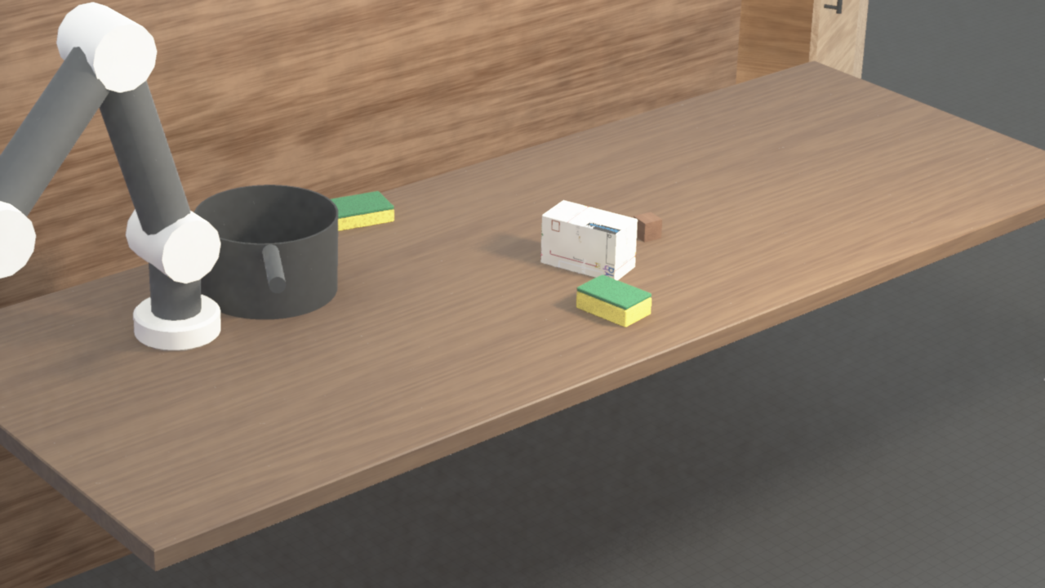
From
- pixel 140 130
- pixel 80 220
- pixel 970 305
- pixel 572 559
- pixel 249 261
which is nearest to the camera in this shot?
pixel 140 130

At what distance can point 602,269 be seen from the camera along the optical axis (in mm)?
3247

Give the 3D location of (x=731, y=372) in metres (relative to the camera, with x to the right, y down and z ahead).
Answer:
(0.394, 0.149, 4.311)

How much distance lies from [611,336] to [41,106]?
829 mm

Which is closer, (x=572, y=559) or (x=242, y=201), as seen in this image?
(x=242, y=201)

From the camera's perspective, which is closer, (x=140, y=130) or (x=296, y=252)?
(x=140, y=130)

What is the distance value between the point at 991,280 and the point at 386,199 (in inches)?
68.19

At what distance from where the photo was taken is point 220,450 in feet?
9.192

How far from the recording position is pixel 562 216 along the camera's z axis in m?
3.261

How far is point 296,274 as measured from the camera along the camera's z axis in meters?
3.100

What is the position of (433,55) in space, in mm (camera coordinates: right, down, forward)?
(-146, -392, 3748)

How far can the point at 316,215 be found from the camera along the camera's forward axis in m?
3.234

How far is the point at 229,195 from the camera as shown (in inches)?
126.92

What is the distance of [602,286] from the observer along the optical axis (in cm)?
316.1

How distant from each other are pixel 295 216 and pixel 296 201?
2.5 centimetres

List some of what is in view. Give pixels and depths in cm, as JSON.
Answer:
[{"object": "box", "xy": [588, 240], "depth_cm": 324.0}]

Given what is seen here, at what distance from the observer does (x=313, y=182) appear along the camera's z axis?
3679mm

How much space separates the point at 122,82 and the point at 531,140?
1.254 metres
